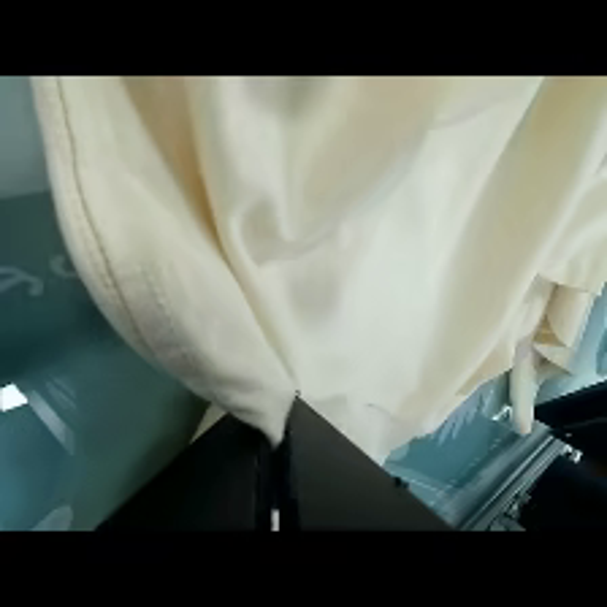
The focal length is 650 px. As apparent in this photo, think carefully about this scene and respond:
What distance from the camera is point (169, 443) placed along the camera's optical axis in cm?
19.4

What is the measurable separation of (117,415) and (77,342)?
0.03 m

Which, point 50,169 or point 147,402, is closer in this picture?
point 50,169

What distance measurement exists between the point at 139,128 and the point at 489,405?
35.3 centimetres

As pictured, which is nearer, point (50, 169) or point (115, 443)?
point (50, 169)

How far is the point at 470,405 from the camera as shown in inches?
15.85

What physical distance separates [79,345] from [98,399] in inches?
0.73

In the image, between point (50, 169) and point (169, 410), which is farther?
point (169, 410)

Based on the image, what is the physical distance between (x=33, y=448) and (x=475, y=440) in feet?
1.14

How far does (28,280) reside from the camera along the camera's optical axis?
139mm

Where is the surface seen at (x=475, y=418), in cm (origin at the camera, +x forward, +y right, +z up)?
(42.3, 12.5, -6.8)

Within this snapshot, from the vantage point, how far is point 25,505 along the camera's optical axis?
0.16m

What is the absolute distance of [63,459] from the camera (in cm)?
16.6

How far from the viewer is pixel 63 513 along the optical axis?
0.570 ft

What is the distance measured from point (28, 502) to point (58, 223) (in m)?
0.07

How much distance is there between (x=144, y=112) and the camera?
0.14 metres

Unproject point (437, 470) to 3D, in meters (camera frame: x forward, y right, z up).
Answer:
(0.406, 0.096, -0.097)

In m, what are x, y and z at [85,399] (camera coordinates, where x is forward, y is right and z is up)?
(0.164, -0.050, -0.022)

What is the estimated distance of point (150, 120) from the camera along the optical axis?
139 mm

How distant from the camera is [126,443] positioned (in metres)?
0.18
